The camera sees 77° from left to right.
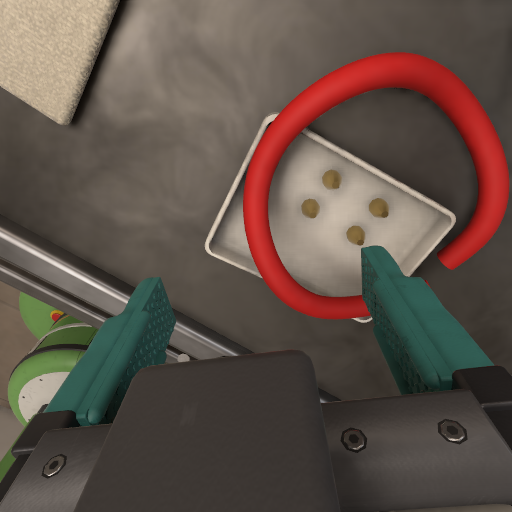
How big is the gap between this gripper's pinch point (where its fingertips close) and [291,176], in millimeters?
147

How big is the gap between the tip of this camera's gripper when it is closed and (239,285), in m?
0.177

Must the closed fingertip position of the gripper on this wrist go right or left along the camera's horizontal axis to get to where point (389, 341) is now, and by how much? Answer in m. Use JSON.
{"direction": "right", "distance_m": 0.047}

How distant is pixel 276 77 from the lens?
0.244 metres

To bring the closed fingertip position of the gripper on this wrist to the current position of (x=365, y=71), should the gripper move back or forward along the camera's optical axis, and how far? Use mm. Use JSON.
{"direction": "forward", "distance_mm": 40}

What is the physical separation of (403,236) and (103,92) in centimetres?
28.3

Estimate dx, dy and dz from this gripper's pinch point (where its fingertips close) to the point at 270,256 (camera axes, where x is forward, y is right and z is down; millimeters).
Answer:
(92, 8, -15)

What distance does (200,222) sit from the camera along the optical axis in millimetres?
301

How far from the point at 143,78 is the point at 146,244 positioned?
143 millimetres

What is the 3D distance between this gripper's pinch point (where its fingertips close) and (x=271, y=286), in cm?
9.9

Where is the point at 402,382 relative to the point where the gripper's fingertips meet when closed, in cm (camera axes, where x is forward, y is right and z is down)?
(-5.0, 4.6, 2.7)

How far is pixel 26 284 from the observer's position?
0.460m

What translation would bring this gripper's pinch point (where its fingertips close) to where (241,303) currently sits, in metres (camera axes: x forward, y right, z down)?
(0.186, -0.019, 0.036)

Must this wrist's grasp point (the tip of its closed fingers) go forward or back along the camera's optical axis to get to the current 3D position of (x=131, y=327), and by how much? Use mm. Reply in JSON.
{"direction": "back", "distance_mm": 35}

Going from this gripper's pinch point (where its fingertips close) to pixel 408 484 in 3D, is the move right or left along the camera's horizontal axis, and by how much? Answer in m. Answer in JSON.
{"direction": "right", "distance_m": 0.022}

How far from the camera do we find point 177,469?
40 mm

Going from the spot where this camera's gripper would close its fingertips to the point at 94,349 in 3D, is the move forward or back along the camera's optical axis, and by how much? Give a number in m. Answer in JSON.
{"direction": "back", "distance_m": 0.044}

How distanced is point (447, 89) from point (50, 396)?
3.190 ft

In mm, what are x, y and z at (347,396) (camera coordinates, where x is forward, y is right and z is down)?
(407, 115, 177)

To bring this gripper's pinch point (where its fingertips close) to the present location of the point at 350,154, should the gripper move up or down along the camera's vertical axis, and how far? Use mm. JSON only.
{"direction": "up", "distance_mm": 92}
